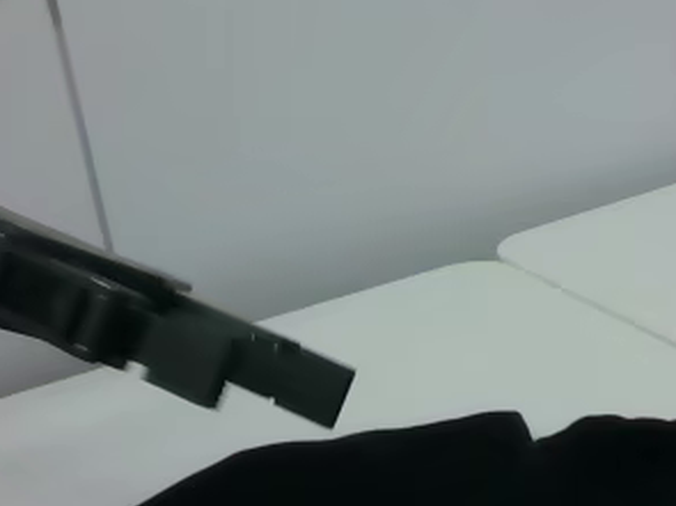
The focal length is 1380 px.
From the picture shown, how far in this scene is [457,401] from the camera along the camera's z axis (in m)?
0.656

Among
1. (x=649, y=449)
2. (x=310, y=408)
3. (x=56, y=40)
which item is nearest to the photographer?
(x=310, y=408)

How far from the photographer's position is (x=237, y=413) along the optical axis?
0.684 metres

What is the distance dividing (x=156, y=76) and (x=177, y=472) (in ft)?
0.915

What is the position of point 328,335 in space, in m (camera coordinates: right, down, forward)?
(-0.005, 0.046, 0.763)

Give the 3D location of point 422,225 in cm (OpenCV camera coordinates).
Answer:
(5.5, -1.8, 90.2)

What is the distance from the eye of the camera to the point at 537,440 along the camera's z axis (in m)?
0.601

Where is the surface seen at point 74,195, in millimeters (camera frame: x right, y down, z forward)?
(-157, -34, 829)

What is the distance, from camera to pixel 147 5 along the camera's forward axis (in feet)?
2.646

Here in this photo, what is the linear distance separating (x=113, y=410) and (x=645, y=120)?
0.424 meters

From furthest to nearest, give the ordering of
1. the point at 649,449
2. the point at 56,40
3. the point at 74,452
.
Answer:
the point at 56,40, the point at 74,452, the point at 649,449

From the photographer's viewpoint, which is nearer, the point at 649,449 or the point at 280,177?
the point at 649,449

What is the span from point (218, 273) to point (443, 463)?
31.3 cm

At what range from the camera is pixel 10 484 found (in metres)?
0.651

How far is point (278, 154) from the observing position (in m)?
0.858

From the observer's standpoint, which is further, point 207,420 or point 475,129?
point 475,129

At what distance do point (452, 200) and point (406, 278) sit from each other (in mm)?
98

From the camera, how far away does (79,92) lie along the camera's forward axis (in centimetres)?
81.1

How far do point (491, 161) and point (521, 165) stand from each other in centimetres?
2.2

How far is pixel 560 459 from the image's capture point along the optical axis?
0.579 meters

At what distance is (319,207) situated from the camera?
87.6 cm

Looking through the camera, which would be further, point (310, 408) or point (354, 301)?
point (354, 301)

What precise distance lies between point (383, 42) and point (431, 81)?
42mm
